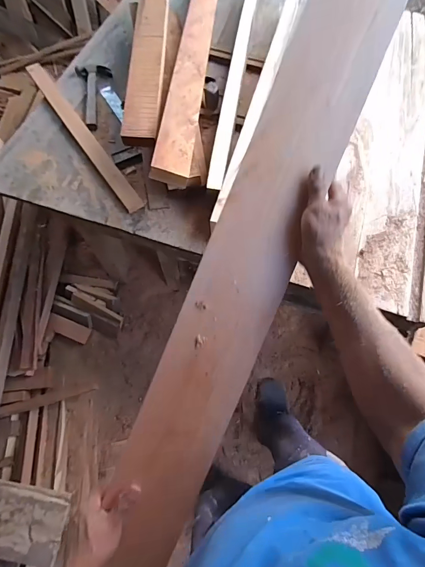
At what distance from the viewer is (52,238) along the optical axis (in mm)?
1349

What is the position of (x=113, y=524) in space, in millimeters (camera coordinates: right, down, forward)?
(-133, 333, 475)

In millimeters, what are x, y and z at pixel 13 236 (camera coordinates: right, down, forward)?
(-733, -175, 1339)

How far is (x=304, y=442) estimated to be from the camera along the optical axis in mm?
714

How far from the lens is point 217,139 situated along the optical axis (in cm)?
88.2

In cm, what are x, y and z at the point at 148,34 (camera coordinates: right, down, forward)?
(-18.4, -73.7, 103.5)

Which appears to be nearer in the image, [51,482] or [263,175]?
[263,175]

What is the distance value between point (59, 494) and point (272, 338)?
879 millimetres

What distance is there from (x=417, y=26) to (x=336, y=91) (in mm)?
1356

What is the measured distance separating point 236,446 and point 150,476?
89.6cm

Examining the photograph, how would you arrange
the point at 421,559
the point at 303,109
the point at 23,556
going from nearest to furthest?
the point at 421,559
the point at 303,109
the point at 23,556

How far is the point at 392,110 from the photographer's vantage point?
1103 millimetres

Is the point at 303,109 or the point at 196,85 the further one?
the point at 196,85

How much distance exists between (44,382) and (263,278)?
1.123 meters

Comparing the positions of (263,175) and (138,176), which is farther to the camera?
(138,176)

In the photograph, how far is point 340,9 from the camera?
1.474ft

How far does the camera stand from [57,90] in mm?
1085

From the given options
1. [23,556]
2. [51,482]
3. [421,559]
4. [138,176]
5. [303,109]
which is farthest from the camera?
[51,482]

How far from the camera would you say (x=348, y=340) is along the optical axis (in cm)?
40.3

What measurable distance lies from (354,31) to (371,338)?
41.2 centimetres

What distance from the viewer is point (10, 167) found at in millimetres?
990

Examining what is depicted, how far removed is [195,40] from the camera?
1.068 m

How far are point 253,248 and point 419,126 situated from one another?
100.3cm
